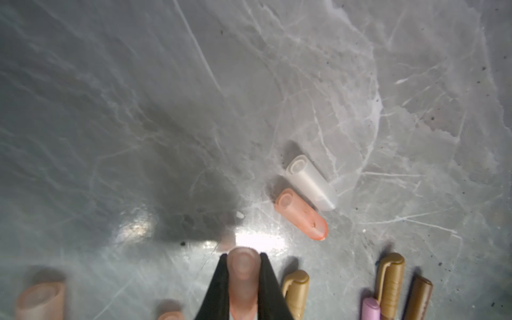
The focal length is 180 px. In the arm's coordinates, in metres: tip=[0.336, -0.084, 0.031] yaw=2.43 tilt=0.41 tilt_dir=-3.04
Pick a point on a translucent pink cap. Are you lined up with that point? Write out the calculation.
Translucent pink cap: pixel (243, 288)
Going straight down, the gripper lands at: (244, 265)
Offset right in the picture ≈ -0.005 m
Offset up in the picture ≈ 0.003 m
Picture right, in the arm's axes = (cos(yaw), sin(yaw)) = (cos(2.43), sin(2.43)) = (-0.757, 0.653)
Picture up, in the arm's axes = (-sin(yaw), cos(yaw)) = (-0.653, -0.757)
Move = offset right · picture right + offset up · picture up = -0.005 · (-0.757, 0.653) + 0.003 · (-0.653, -0.757) = (0.002, -0.006) m
Target = tip + move = (0.336, -0.084) + (0.002, -0.006) = (0.338, -0.090) m
Length of the move = √(0.002² + (-0.006)²) = 0.006 m
Lined up (within 0.02 m)? 0.006 < 0.02, so yes
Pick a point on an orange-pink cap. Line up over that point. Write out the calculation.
Orange-pink cap: pixel (302, 215)
Going straight down, the gripper lands at: (244, 265)
Offset right in the picture ≈ 0.038 m
Offset up in the picture ≈ 0.018 m
Picture right, in the arm's axes = (cos(yaw), sin(yaw)) = (cos(2.43), sin(2.43)) = (-0.757, 0.653)
Picture up, in the arm's axes = (-sin(yaw), cos(yaw)) = (-0.653, -0.757)
Move = offset right · picture right + offset up · picture up = 0.038 · (-0.757, 0.653) + 0.018 · (-0.653, -0.757) = (-0.041, 0.011) m
Target = tip + move = (0.336, -0.084) + (-0.041, 0.011) = (0.295, -0.073) m
Length of the move = √((-0.041)² + 0.011²) = 0.042 m
Already lined up (within 0.02 m)? 0.042 ≥ 0.02, so no
